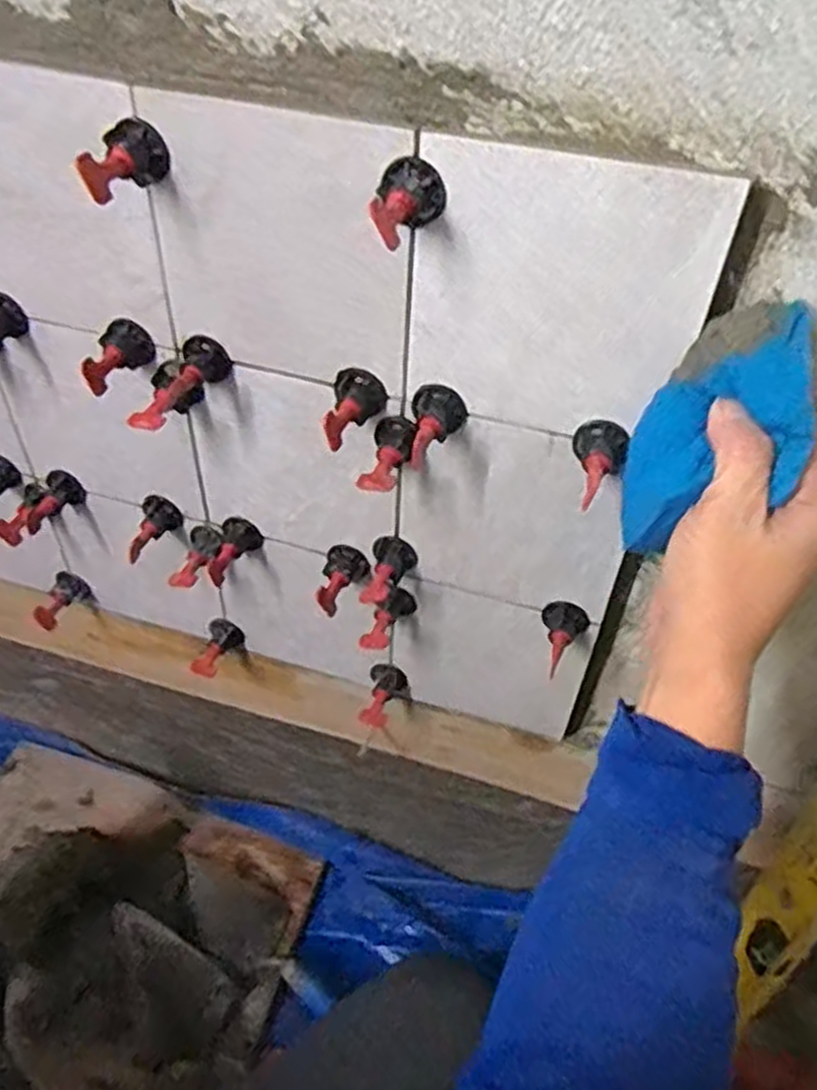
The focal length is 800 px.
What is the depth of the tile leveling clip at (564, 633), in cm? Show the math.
Opposite edges: (590, 619), (548, 675)
Actual size ≈ 4.7 cm
Size in the image = √((590 − 548)² + (675 − 619)²) = 70 px
Distance = focal length × actual size ÷ size in the image = 800 × 4.7 ÷ 70 = 53.7 cm
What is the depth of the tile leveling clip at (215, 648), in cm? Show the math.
Opposite edges: (231, 622), (206, 678)
Actual size ≈ 5.3 cm
Size in the image = √((231 − 206)² + (678 − 622)²) = 61 px
Distance = focal length × actual size ÷ size in the image = 800 × 5.3 ÷ 61 = 69.5 cm
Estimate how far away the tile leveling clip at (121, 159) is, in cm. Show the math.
Opposite edges: (81, 181), (164, 139)
Actual size ≈ 4.6 cm
Size in the image = √((164 − 81)² + (181 − 139)²) = 93 px
Distance = focal length × actual size ÷ size in the image = 800 × 4.6 ÷ 93 = 39.6 cm
